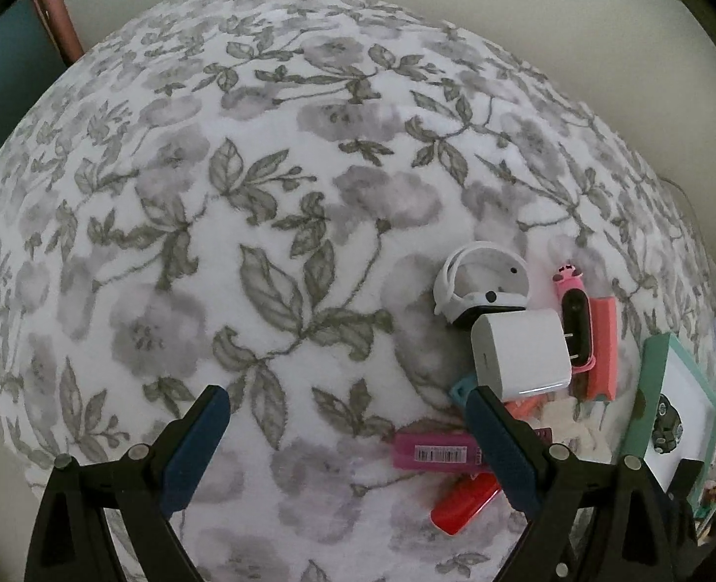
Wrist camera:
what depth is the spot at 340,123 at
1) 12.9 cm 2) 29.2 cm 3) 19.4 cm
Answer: 3) 19.4 cm
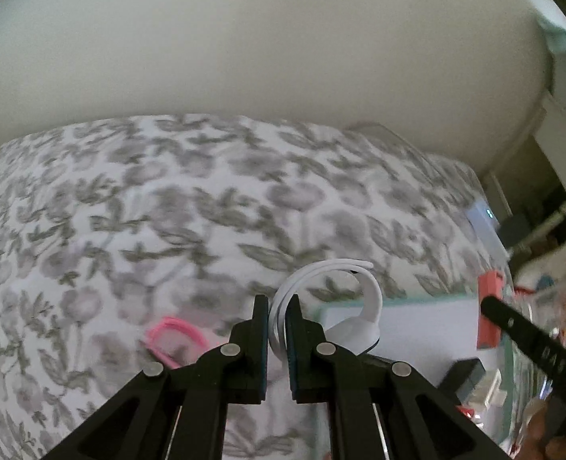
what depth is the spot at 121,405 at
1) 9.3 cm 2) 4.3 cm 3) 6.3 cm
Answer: 2) 4.3 cm
